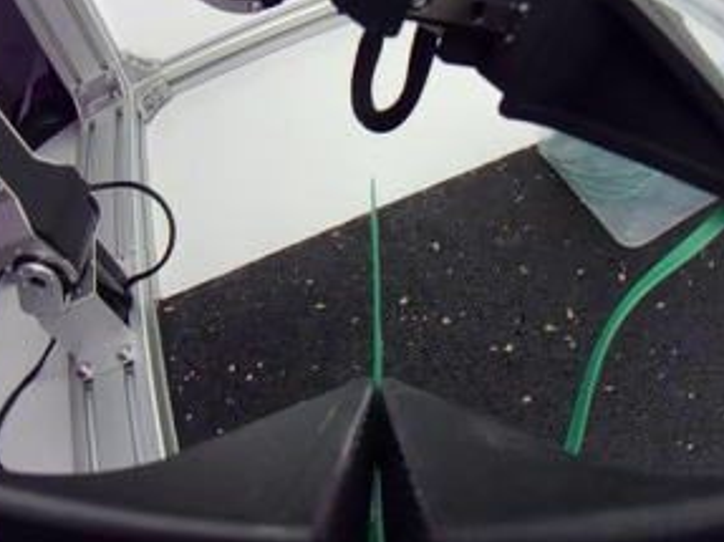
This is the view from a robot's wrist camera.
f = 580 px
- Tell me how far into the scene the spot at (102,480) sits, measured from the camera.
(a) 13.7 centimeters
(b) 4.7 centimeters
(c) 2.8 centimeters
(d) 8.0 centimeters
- b
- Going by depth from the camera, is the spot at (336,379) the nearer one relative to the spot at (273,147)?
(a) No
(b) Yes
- b
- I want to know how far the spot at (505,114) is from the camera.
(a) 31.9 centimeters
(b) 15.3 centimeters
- b
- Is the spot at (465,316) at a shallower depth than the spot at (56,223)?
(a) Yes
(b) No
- b
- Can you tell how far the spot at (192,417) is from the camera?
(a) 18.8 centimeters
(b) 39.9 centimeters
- b
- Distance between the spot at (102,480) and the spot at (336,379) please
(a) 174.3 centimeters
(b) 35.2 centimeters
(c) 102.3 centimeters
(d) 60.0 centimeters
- b
